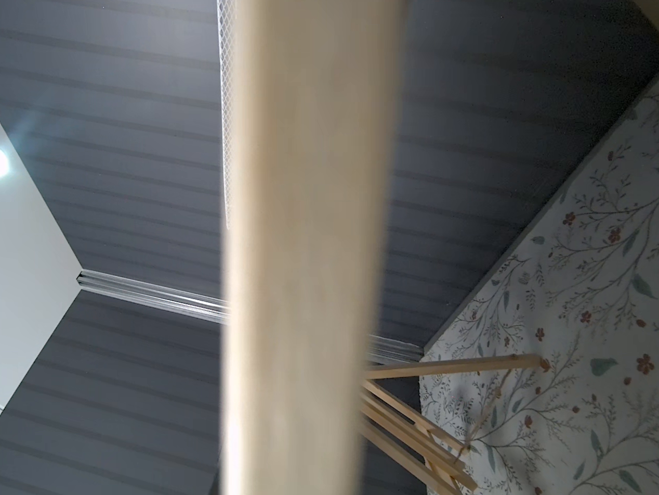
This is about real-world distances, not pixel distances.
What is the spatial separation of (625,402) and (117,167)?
2.501 feet

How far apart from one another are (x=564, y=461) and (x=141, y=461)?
0.715 meters

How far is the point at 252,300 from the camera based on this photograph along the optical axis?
5.2 centimetres

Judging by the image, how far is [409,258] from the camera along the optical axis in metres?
0.703

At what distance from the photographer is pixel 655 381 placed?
37.0 centimetres

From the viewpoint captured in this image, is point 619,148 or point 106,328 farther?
point 106,328

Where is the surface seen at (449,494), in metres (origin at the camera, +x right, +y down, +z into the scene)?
(0.144, 0.285, 0.457)

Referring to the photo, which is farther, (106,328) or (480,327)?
(106,328)

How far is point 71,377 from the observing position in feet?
2.354

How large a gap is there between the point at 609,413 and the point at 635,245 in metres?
0.161

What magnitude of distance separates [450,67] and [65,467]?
93.6 cm

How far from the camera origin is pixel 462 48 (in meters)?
0.446

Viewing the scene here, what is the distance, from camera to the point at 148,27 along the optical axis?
43.3cm

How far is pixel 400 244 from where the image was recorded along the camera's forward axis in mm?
682

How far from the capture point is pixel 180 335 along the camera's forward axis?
0.842m

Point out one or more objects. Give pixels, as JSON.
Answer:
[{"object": "board", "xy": [303, 277]}]

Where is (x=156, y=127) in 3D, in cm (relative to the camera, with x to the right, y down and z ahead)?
(-28.3, -18.3, 53.3)

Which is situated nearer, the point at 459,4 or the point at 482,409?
the point at 459,4
